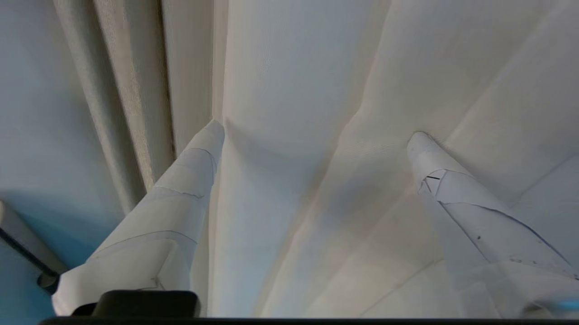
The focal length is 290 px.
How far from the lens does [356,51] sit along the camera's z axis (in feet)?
0.541

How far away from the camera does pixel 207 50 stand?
213mm

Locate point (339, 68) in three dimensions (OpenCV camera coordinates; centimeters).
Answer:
(2.8, -5.7, 17.3)

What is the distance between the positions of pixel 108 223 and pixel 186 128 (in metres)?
0.830

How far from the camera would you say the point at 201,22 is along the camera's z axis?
20.3 centimetres

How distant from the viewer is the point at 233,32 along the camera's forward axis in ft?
0.638

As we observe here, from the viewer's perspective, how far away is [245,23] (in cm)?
18.7

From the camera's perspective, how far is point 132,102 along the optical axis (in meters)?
0.257

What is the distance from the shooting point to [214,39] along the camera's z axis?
0.206 meters

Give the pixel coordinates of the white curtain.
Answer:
(294,67)

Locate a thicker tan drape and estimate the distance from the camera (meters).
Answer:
(127, 90), 0.256 meters

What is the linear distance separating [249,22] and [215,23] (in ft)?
0.102

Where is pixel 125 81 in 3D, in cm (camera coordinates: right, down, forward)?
(-14.2, -7.2, 24.9)

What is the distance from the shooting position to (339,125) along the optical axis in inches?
7.88

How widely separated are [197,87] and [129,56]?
0.174 feet
